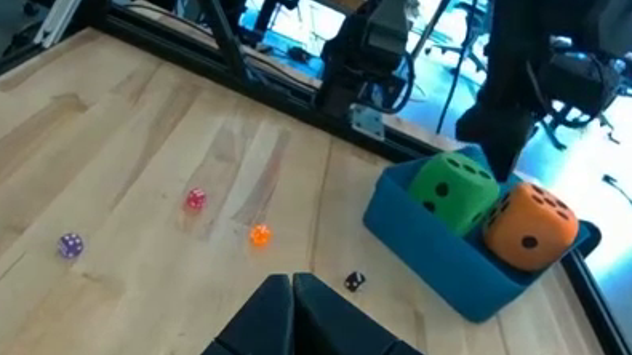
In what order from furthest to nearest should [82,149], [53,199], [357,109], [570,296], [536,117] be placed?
1. [357,109]
2. [570,296]
3. [536,117]
4. [82,149]
5. [53,199]

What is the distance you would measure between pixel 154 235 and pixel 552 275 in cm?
52.3

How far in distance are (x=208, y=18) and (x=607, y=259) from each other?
308.9 centimetres

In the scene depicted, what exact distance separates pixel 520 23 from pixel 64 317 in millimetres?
453

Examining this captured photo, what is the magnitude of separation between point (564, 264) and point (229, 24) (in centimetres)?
55.5

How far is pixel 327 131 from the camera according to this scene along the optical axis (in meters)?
0.761

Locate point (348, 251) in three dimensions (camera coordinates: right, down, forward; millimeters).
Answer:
(31, 77, 544)

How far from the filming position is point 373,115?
810 mm

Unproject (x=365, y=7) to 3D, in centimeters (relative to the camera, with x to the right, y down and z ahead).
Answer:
(6.0, -21.5, 69.1)

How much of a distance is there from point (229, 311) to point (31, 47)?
42.3 cm

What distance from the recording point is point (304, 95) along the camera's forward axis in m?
0.784

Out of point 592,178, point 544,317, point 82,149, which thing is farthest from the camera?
point 592,178

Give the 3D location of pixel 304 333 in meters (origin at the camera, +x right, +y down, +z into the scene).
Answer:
(-0.002, 0.026, 0.087)

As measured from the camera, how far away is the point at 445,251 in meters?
0.531

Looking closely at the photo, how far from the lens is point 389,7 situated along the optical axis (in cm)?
67.8

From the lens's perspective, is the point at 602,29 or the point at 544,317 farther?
the point at 544,317

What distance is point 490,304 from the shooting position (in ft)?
1.702

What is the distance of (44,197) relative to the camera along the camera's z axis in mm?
410

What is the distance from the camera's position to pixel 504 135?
1.621 ft

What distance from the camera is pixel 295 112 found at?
747mm

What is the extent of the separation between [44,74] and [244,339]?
1.930 ft

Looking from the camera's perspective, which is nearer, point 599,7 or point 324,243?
point 599,7

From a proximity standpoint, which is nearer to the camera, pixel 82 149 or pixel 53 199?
pixel 53 199
